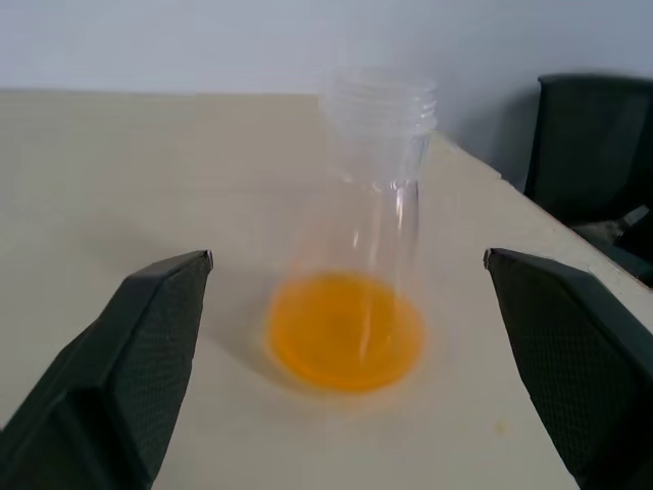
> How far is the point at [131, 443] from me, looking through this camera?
0.061 m
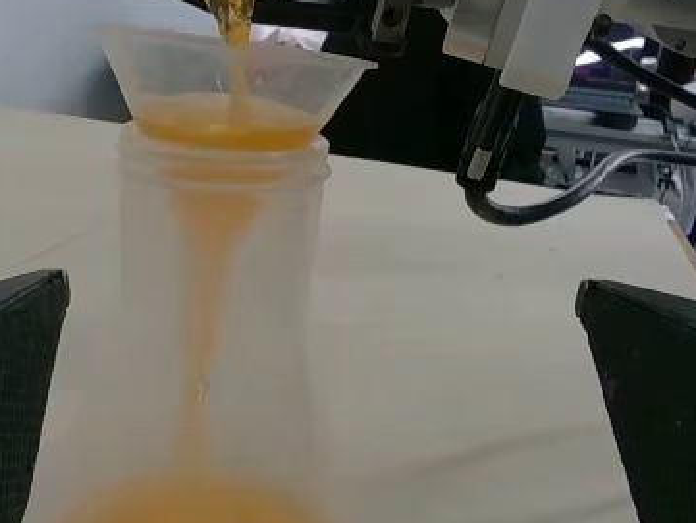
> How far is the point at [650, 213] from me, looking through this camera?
0.698 m
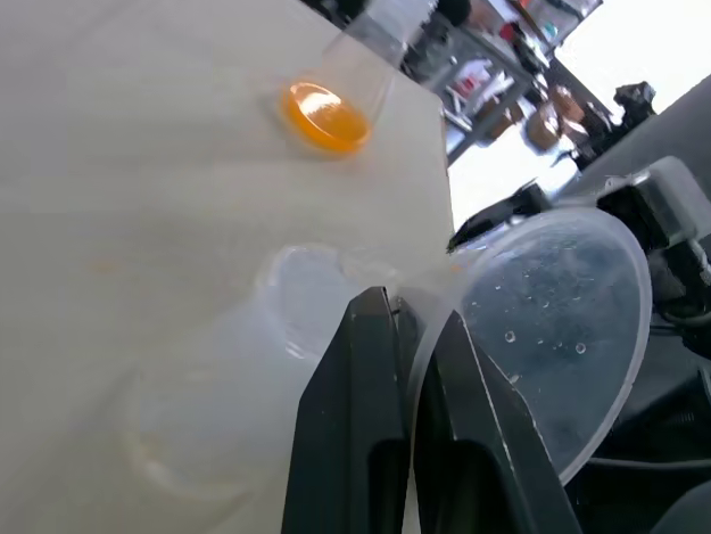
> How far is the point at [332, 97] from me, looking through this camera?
0.451 m
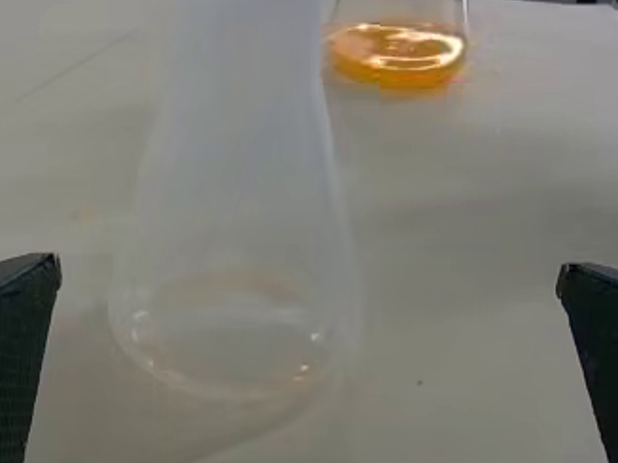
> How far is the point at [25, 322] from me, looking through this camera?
0.086 m
